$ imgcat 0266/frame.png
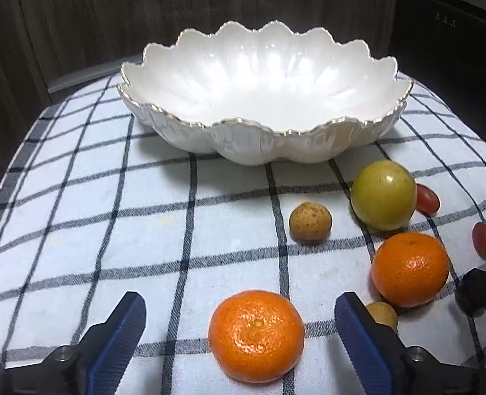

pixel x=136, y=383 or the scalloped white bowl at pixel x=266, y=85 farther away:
the scalloped white bowl at pixel x=266, y=85
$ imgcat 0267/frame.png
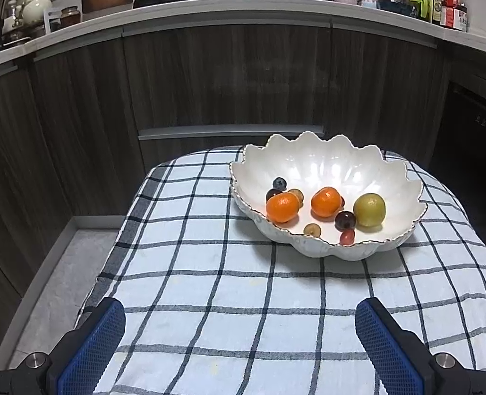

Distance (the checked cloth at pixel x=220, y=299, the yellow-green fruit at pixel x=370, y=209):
23 centimeters
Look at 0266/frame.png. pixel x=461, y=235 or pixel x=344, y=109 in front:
pixel x=461, y=235
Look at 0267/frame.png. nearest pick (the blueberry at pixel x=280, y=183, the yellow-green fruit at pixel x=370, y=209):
the yellow-green fruit
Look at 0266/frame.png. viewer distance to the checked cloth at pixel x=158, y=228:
20 centimeters
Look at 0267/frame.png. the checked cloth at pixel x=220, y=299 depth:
30 centimeters
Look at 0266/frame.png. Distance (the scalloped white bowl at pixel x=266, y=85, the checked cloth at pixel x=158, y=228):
24 centimeters
